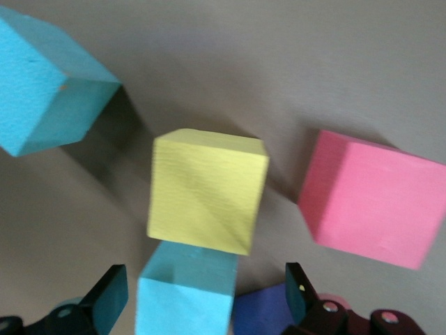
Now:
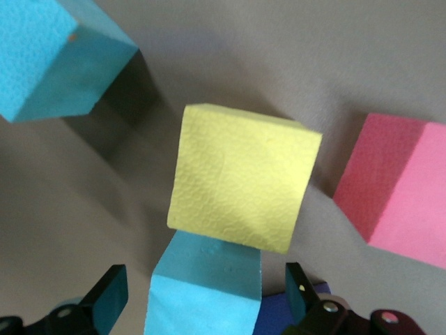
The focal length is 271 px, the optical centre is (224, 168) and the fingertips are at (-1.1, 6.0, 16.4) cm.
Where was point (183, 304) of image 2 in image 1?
[168, 302]
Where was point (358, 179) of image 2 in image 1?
[312, 187]
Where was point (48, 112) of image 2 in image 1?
[46, 145]
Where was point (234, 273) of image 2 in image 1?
[212, 274]
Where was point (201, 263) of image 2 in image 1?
[183, 266]
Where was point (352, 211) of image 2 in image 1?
[308, 214]
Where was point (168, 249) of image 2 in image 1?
[154, 255]
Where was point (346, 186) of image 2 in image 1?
[305, 193]
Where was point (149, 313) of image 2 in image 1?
[139, 311]
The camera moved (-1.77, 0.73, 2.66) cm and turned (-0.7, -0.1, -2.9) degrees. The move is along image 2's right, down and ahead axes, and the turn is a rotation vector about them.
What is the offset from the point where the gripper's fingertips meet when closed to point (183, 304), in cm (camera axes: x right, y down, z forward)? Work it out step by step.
Same point in image 1: (168, 302)
Lens distortion: small
Corrected for the turn = (168, 302) rotated by (0.7, 0.1, 2.9) degrees = (162, 295)
Shift in x = 162 − 183 = -21 px
Pixels from centre = 162 − 224 = -62 px
Depth = (focal length × move right − pixels from centre × move ahead) ÷ shift = (271 × (-1.77) − (-62) × 2.66) ÷ (-21) = (-479.67 − (-164.92)) ÷ (-21) = -314.75 ÷ (-21) = 15.0 cm
Right of the camera = (x − centre x) × depth ÷ focal length = (183 − 224) × 15.0 ÷ 271 = -2.3 cm
Down from the camera = (y − centre y) × depth ÷ focal length = (304 − 168) × 15.0 ÷ 271 = 7.5 cm
Offset = (right, down, depth) − fingertips = (-2.3, 7.5, 15.0) − (-1.1, 6.0, 16.4) = (-1.2, 1.5, -1.4) cm
If I closed now, would that point be between the fingertips? maybe
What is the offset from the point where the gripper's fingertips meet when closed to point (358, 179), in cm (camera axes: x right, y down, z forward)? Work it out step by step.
Same point in image 1: (312, 187)
Lens distortion: small
Corrected for the turn = (312, 187) rotated by (0.7, 0.1, 2.9) degrees = (311, 188)
Shift in x = 311 − 358 = -47 px
Pixels from centre = 311 − 224 = 87 px
Depth = (focal length × move right − pixels from centre × move ahead) ÷ shift = (271 × (-1.77) − 87 × 2.66) ÷ (-47) = (-479.67 − 231.42) ÷ (-47) = -711.09 ÷ (-47) = 15.1 cm
Right of the camera = (x − centre x) × depth ÷ focal length = (358 − 224) × 15.1 ÷ 271 = 7.5 cm
Down from the camera = (y − centre y) × depth ÷ focal length = (179 − 168) × 15.1 ÷ 271 = 0.6 cm
Offset = (right, down, depth) − fingertips = (7.5, 0.6, 15.1) − (-1.1, 6.0, 16.4) = (8.6, -5.4, -1.3) cm
If I closed now, would that point be between the fingertips? no
